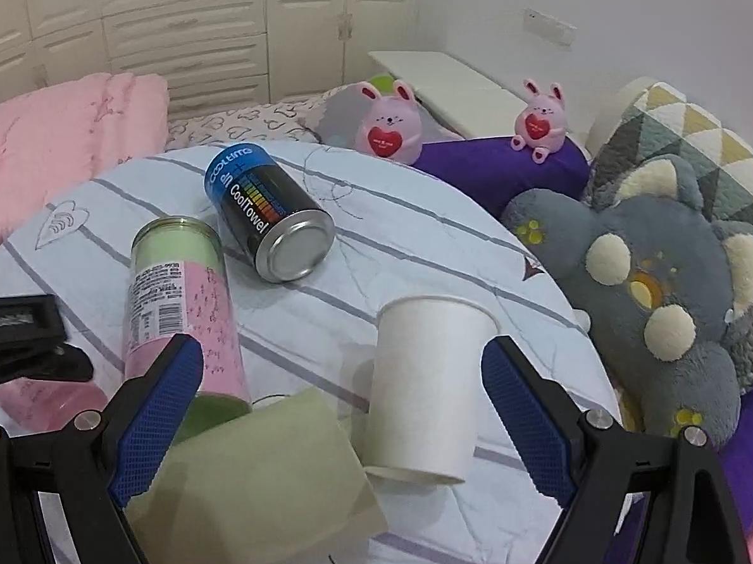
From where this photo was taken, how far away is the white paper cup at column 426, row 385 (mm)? 164
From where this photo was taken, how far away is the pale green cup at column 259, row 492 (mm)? 118
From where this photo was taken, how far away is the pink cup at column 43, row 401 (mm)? 146
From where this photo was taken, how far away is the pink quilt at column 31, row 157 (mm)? 737
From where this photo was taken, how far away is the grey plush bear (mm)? 479
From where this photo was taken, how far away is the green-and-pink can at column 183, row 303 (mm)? 190
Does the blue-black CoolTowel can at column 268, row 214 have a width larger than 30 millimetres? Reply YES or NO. YES
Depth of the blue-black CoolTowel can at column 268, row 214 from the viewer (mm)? 253
